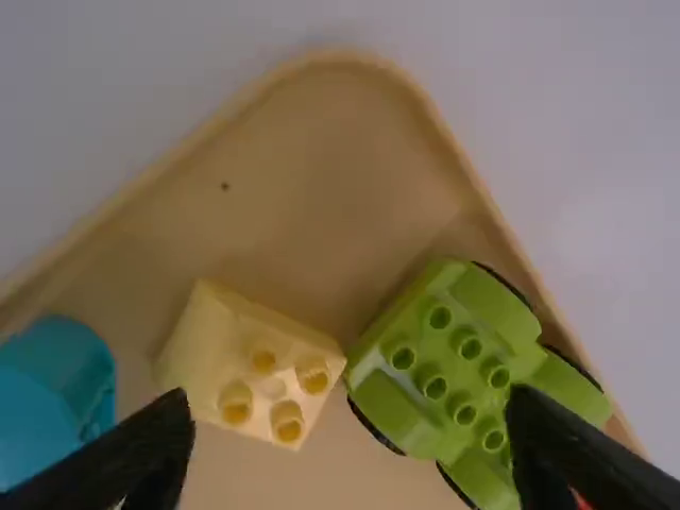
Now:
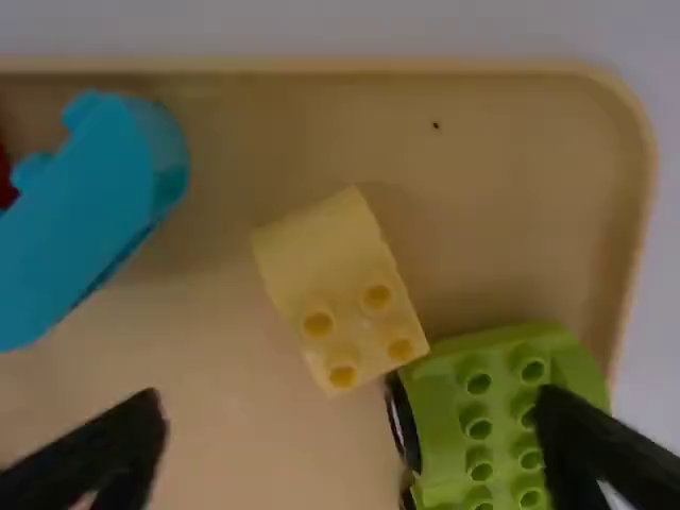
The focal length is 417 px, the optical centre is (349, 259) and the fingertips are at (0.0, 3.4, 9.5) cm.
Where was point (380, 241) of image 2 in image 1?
[237, 318]
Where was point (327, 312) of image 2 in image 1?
[231, 403]
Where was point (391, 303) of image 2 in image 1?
[279, 356]
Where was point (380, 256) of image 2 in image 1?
[245, 329]
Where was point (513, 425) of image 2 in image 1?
[462, 363]
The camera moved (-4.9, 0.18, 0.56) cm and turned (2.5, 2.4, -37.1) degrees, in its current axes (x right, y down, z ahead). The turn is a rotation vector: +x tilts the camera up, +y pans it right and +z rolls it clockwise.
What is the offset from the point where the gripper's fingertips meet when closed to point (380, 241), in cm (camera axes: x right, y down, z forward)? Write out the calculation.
In image 1: (237, 318)
Lens distortion: small
Without the rotation = (237, 318) rotated by (-2.5, -2.4, 37.1) degrees = (200, 250)
Parallax in x = 200 - 380 = -180 px
Pixels from centre = 200 - 349 = -149 px
Depth = (focal length × move right - pixels from centre × move ahead) / parallax = (417 × (-4.9) - (-149) × 0.56) / (-180) = (-2043.3 - (-83.44)) / (-180) = -1959.86 / (-180) = 10.9 cm
Right of the camera = (x - centre x) × depth / focal length = (380 - 349) × 10.9 / 417 = 0.8 cm
Down from the camera = (y - centre y) × depth / focal length = (241 - 259) × 10.9 / 417 = -0.5 cm
Offset = (right, down, depth) - fingertips = (0.8, -0.5, 10.9) - (0.0, 3.4, 9.5) = (0.8, -3.9, 1.4) cm
If I closed now, would that point be between the fingertips? no
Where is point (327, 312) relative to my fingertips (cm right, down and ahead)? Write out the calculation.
In image 1: (231, 403)
Lens distortion: small
Without the rotation = (231, 403) rotated by (-2.5, -2.4, 37.1) degrees = (141, 316)
Parallax in x = 141 - 327 = -186 px
Pixels from centre = 141 - 349 = -208 px
Depth = (focal length × move right - pixels from centre × move ahead) / parallax = (417 × (-4.9) - (-208) × 0.56) / (-186) = (-2043.3 - (-116.48)) / (-186) = -1926.82 / (-186) = 10.4 cm
Right of the camera = (x - centre x) × depth / focal length = (327 - 349) × 10.4 / 417 = -0.5 cm
Down from the camera = (y - centre y) × depth / focal length = (312 - 259) × 10.4 / 417 = 1.3 cm
Offset = (right, down, depth) - fingertips = (-0.5, 1.3, 10.4) - (0.0, 3.4, 9.5) = (-0.5, -2.1, 0.9) cm
If I closed now, would that point be between the fingertips? no
